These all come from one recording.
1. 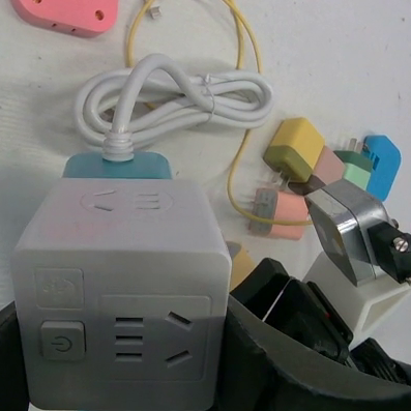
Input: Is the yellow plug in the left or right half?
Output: right
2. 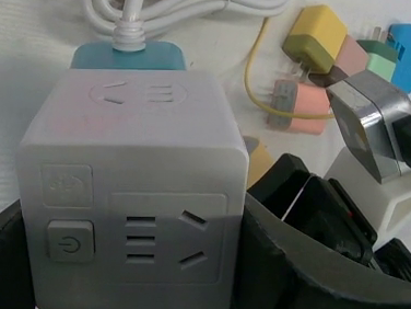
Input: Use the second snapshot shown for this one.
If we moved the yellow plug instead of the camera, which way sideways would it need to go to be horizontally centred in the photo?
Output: left
